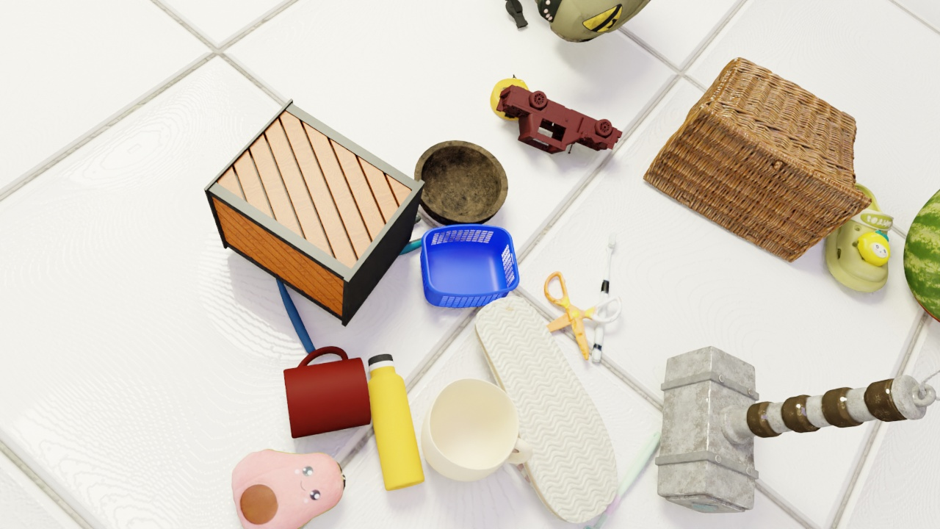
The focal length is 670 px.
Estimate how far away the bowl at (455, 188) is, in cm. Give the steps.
Edges: (415, 178), (507, 178)
Real span ≈ 12.0 cm
Apparent span = 507 - 415 = 92 px
Depth = focal length × real span / apparent span = 670 × 12.0 / 92 = 87.4 cm
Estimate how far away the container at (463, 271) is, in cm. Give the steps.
Edges: (420, 266), (517, 266)
Real span ≈ 12.0 cm
Apparent span = 517 - 420 = 97 px
Depth = focal length × real span / apparent span = 670 × 12.0 / 97 = 82.9 cm
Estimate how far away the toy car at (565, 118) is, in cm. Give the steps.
Edges: (498, 98), (613, 147)
Real span ≈ 17.2 cm
Apparent span = √((613 - 498)² + (147 - 98)²) = 125 px
Depth = focal length × real span / apparent span = 670 × 17.2 / 125 = 92.2 cm
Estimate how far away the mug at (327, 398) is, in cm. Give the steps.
Edges: (320, 348), (336, 431)
Real span ≈ 9.2 cm
Apparent span = √((336 - 320)² + (431 - 348)²) = 85 px
Depth = focal length × real span / apparent span = 670 × 9.2 / 85 = 72.5 cm
